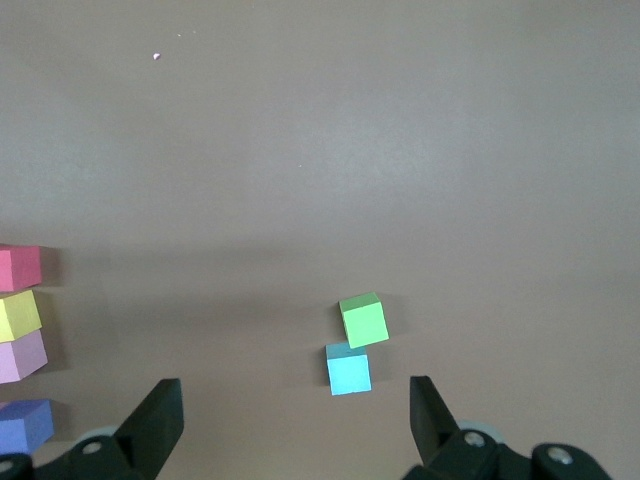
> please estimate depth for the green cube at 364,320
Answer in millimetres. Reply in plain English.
Seen from the camera, the green cube at 364,320 lies at a depth of 573 mm.
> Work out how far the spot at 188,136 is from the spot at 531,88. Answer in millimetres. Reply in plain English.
Between the spot at 188,136 and the spot at 531,88, the distance is 532 mm.
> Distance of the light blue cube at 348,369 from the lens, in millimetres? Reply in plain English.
Looking through the camera, the light blue cube at 348,369 is about 587 mm away.
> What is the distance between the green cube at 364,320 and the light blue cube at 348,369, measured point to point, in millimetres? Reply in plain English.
From the green cube at 364,320 to the light blue cube at 348,369 it is 82 mm.
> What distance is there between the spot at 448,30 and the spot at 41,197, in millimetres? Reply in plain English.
distance from the spot at 448,30 to the spot at 41,197 is roughly 673 mm
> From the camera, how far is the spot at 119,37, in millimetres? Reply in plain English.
The picture puts the spot at 119,37 at a depth of 567 mm.
